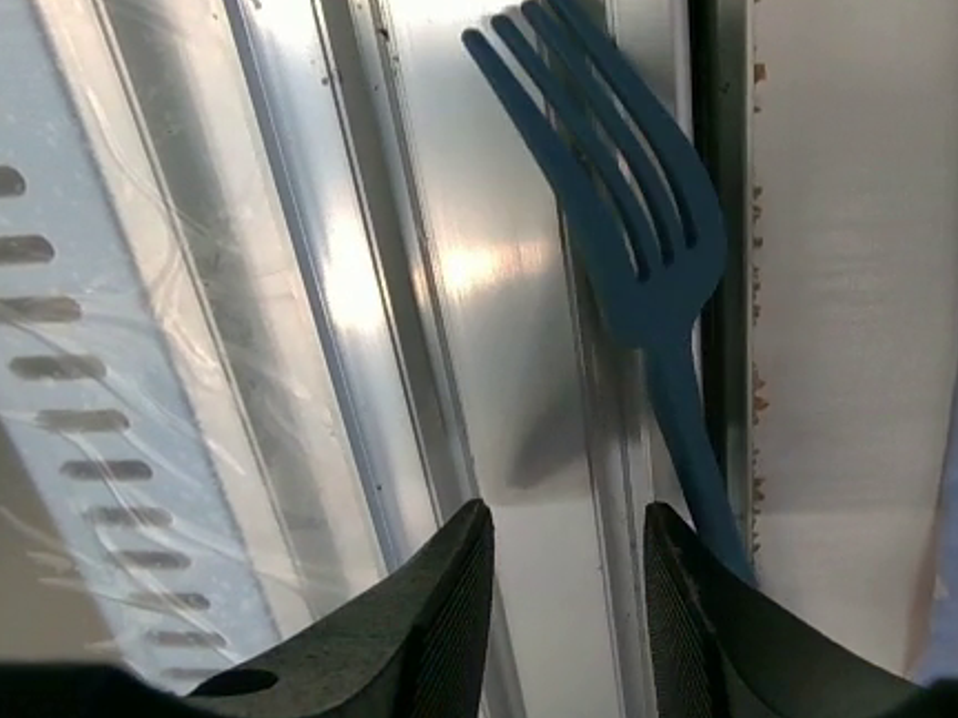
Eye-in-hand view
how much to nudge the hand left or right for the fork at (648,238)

right: 12 mm

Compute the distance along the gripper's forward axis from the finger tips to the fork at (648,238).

~15 mm

